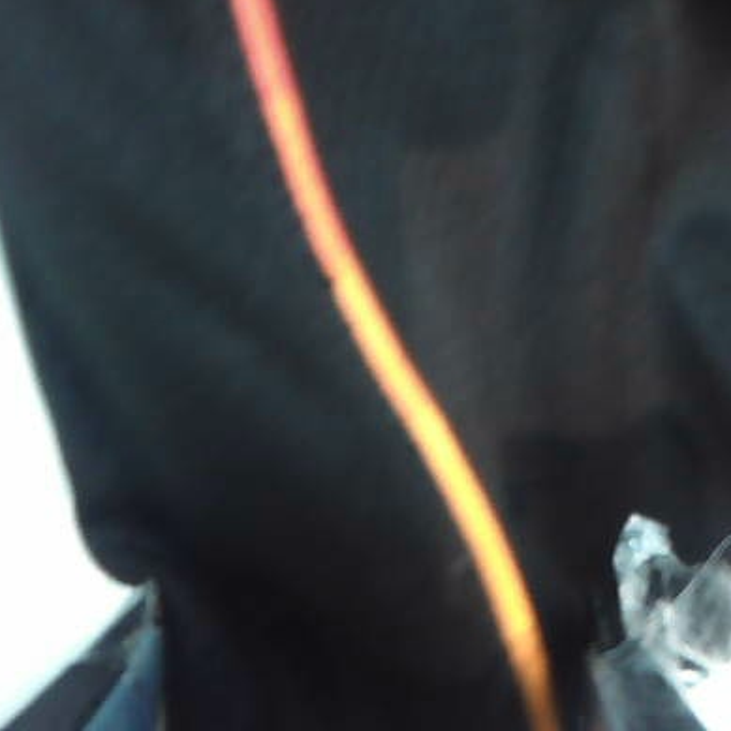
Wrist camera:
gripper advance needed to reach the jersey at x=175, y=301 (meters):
0.021
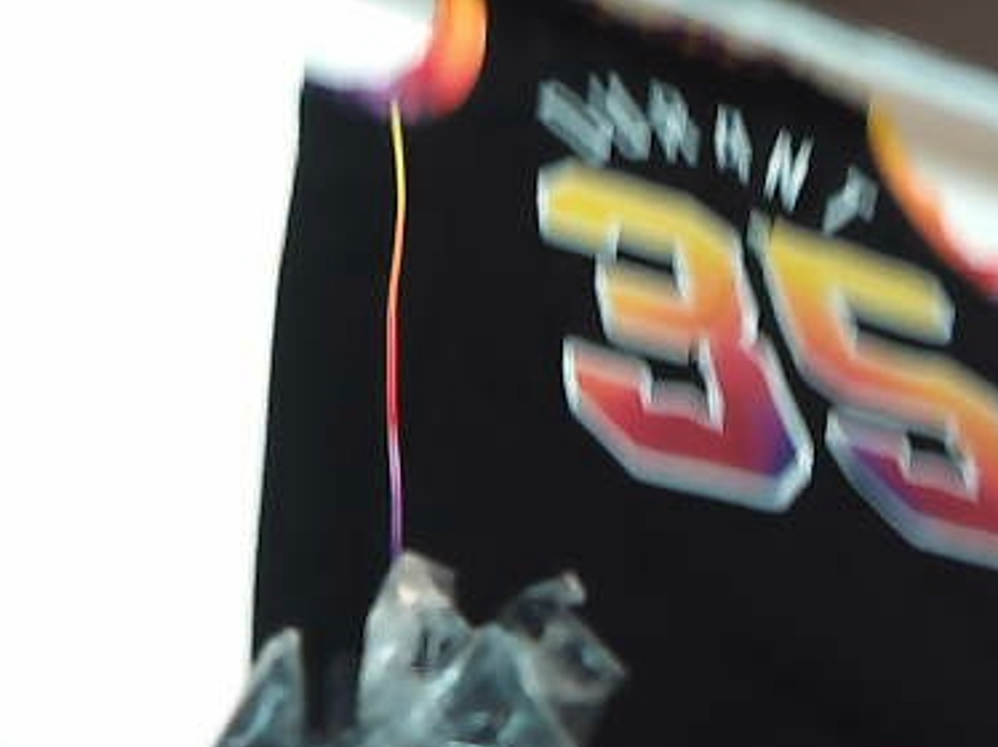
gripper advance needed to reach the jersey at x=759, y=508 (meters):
0.254
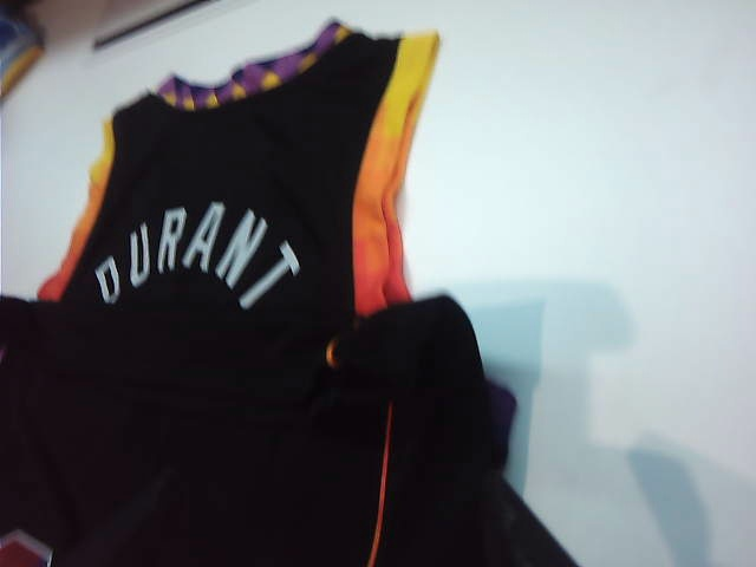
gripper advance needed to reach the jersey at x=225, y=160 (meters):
0.275
